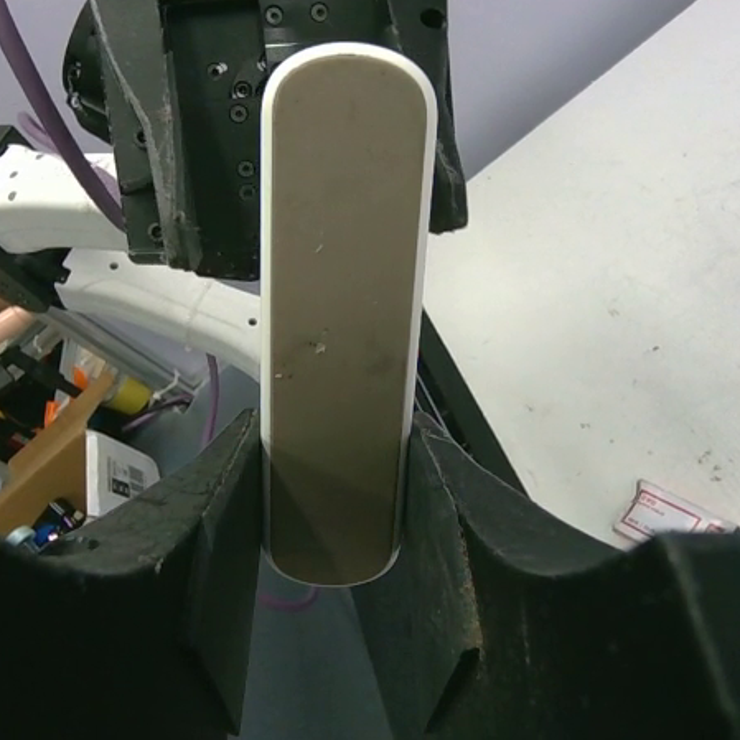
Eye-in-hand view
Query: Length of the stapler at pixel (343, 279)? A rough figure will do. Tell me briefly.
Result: Roughly 10cm at its longest.
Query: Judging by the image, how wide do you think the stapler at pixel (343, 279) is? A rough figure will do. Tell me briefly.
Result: Approximately 3cm.
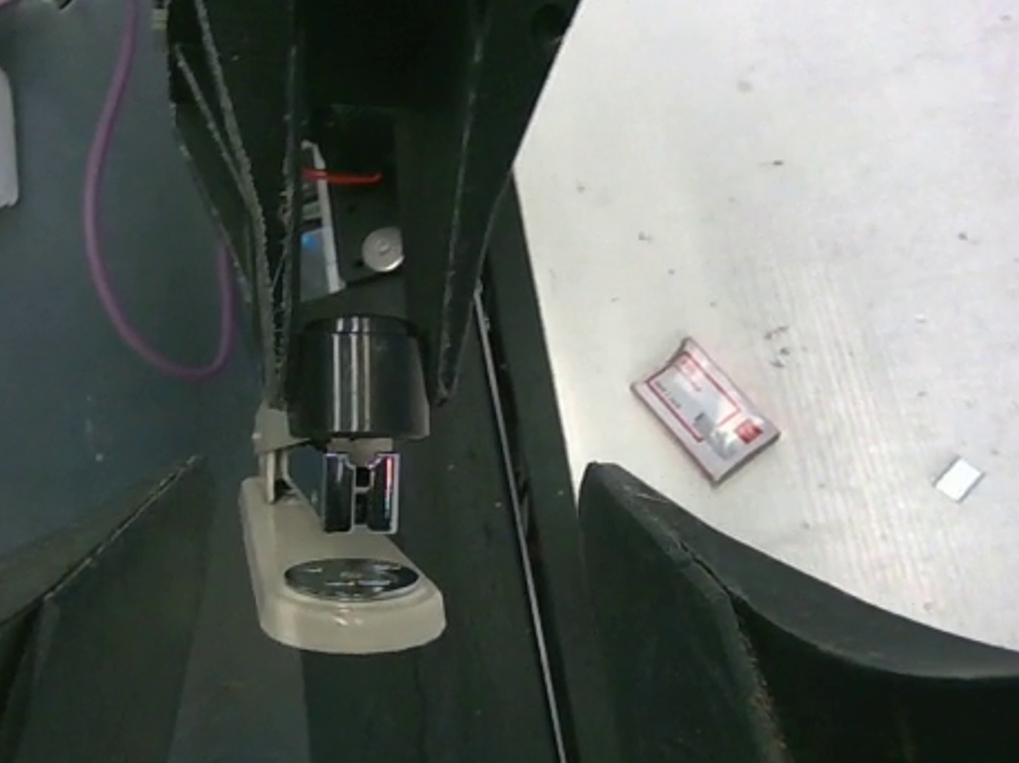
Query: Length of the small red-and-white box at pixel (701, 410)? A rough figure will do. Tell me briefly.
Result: Roughly 6cm at its longest.
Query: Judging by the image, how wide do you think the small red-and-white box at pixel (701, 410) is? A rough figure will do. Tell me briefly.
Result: Approximately 4cm.
